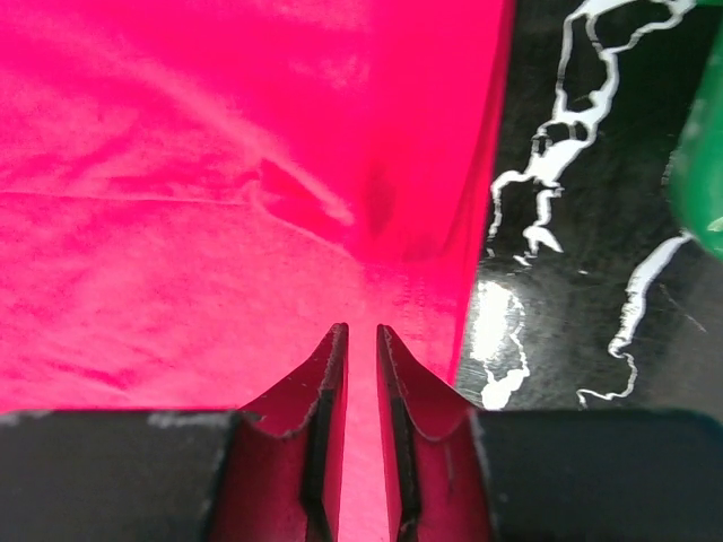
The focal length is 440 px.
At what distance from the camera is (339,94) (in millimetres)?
155

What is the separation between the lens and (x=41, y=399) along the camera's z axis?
30.5 centimetres

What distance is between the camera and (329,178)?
0.553 ft

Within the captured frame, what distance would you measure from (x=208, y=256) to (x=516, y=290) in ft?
0.445

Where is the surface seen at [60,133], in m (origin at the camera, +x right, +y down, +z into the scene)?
(-0.139, -0.064, 0.198)

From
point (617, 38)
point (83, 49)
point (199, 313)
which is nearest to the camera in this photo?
point (617, 38)

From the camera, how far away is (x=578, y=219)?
0.148 metres

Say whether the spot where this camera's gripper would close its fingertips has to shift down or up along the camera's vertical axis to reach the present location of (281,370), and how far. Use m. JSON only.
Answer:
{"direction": "down", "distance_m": 0.028}

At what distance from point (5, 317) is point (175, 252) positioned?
6.32 inches

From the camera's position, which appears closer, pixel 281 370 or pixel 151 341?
pixel 281 370

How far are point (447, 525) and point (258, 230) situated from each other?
16.0cm

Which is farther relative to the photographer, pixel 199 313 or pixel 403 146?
pixel 199 313

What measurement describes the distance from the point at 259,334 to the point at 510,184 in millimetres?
134

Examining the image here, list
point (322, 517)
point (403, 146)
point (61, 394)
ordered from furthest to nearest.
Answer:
1. point (61, 394)
2. point (403, 146)
3. point (322, 517)

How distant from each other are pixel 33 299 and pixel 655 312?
317 mm

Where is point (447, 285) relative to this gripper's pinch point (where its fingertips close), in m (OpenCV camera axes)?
(0.034, -0.016, 0.024)

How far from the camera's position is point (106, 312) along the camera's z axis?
24.2cm

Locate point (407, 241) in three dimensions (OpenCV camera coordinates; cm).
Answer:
(1.6, -1.3, 17.0)

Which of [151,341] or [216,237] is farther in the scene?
[151,341]

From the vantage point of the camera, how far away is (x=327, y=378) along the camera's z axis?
96 millimetres

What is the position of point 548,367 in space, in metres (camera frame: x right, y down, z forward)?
(0.072, 0.036, 0.174)

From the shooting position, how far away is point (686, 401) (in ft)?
0.529

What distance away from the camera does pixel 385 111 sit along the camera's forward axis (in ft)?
0.502

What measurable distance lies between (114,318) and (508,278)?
20.8 cm

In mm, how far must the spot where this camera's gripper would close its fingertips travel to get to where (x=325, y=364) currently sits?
44

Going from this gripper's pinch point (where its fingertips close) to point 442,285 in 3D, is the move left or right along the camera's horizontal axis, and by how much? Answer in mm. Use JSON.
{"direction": "right", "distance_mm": 32}

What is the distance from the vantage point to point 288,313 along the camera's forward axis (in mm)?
204
